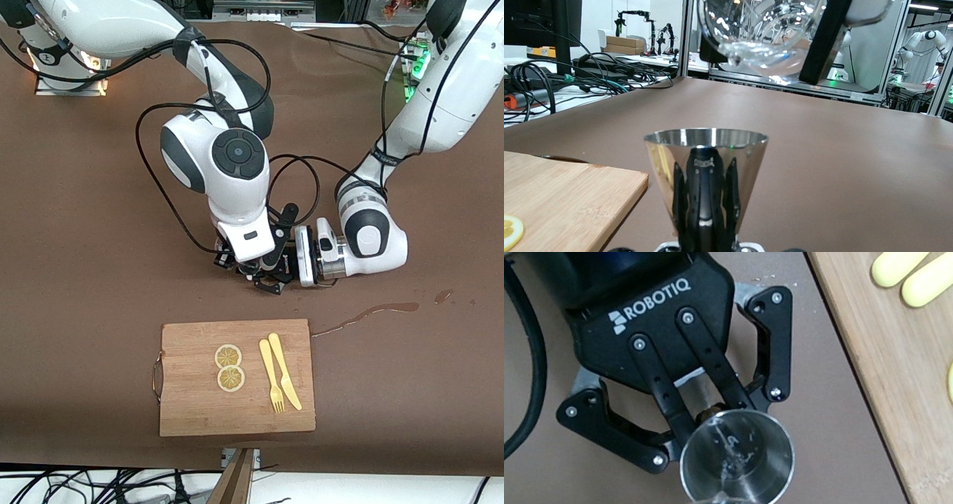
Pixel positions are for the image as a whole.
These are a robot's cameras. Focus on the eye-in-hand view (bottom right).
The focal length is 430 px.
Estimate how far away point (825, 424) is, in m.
0.326
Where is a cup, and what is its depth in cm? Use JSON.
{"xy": [737, 458], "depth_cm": 18.3}
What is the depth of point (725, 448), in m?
0.181
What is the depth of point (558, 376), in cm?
30.9
